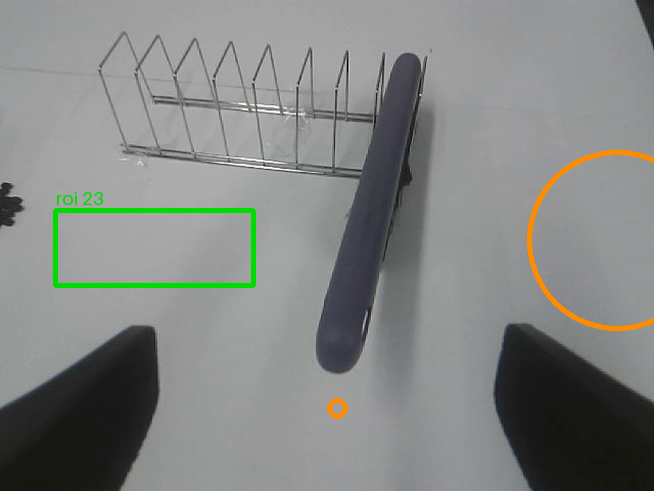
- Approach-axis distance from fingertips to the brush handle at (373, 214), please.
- 21.1 cm
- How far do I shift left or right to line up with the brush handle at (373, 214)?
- 3.4 cm to the right
